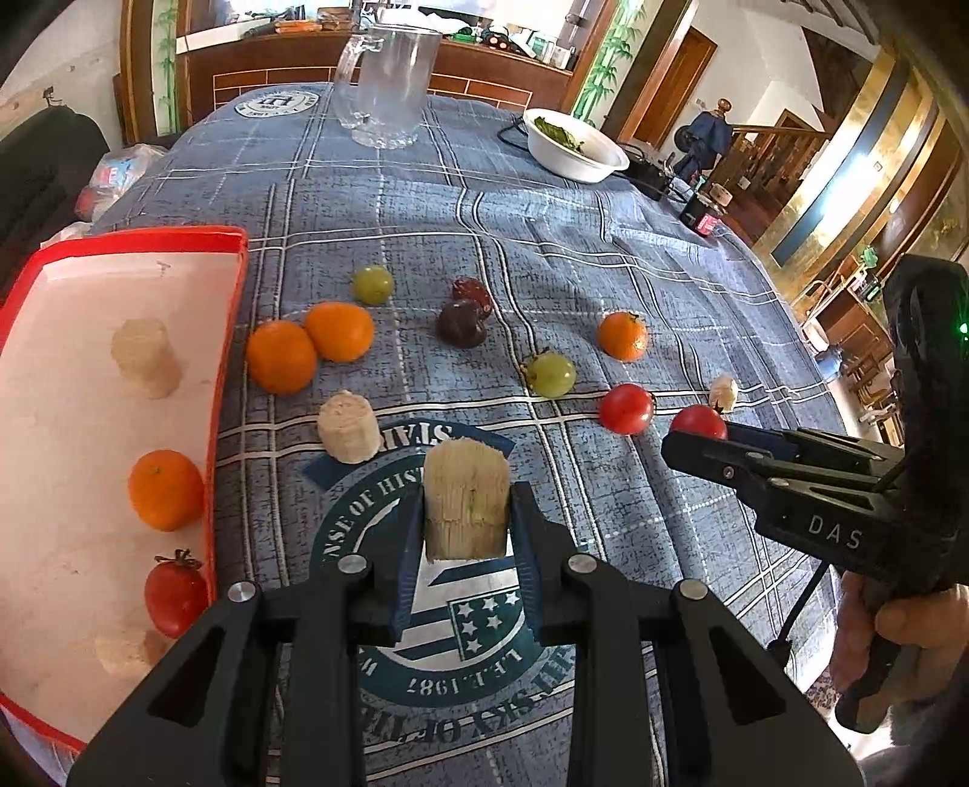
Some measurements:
Would it be a mistake to describe the pale cut fruit chunk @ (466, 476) as being to the right of the red tomato @ (627, 408) in this photo?
yes
If motion from the green fruit @ (371, 283)'s position to the red tomato @ (627, 408)'s position continued one more equal step, would it end up to the left or right of the red tomato @ (627, 408)?
right
Suppose a depth-based mist overlay is applied to the picture. Which of the pale cut fruit chunk or the green fruit @ (371, 283) would be hidden more by the mist?
the green fruit
If the picture were mirrored top-to-bottom, would the pale cut fruit chunk then sit nearer the bottom edge than the green fruit @ (371, 283)?
no
If someone said the green fruit @ (371, 283) is nearer the camera than the pale cut fruit chunk, would they be right or wrong?
wrong
